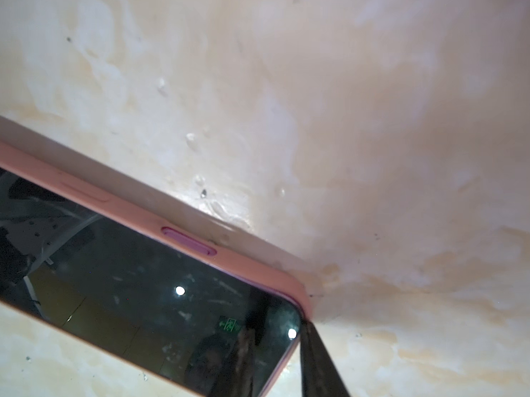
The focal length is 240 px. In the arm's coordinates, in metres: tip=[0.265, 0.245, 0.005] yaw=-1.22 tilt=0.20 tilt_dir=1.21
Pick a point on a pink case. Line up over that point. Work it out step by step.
Pink case: at (258, 275)
Going straight down, the gripper lands at: (273, 336)
Error right in the picture ~ -0.004 m
Error up in the picture ~ 0.029 m
Picture right, in the arm's axes = (cos(yaw), sin(yaw)) = (cos(-1.22), sin(-1.22)) = (0.344, -0.939)
Picture up, in the arm's axes = (-sin(yaw), cos(yaw)) = (0.939, 0.344)
Move = error right * picture right + error up * picture up = -0.004 * (0.344, -0.939) + 0.029 * (0.939, 0.344) = (0.026, 0.014) m
Goal = tip + move = (0.265, 0.245) + (0.026, 0.014) = (0.291, 0.259) m
Distance to move = sqrt(0.026**2 + 0.014**2) = 0.030 m
Already lined up (within 0.02 m)? 0.030 >= 0.02, so no
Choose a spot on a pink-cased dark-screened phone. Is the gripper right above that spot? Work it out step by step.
Pink-cased dark-screened phone: at (65, 251)
Going straight down, the gripper lands at: (273, 336)
Error right in the picture ~ -0.074 m
Error up in the picture ~ 0.034 m
Picture right, in the arm's axes = (cos(yaw), sin(yaw)) = (cos(-1.22), sin(-1.22)) = (0.344, -0.939)
Picture up, in the arm's axes = (-sin(yaw), cos(yaw)) = (0.939, 0.344)
Move = error right * picture right + error up * picture up = -0.074 * (0.344, -0.939) + 0.034 * (0.939, 0.344) = (0.006, 0.081) m
Goal = tip + move = (0.265, 0.245) + (0.006, 0.081) = (0.271, 0.326) m
Distance to move = sqrt(0.006**2 + 0.081**2) = 0.081 m
Lined up (within 0.02 m)? 0.081 >= 0.02, so no
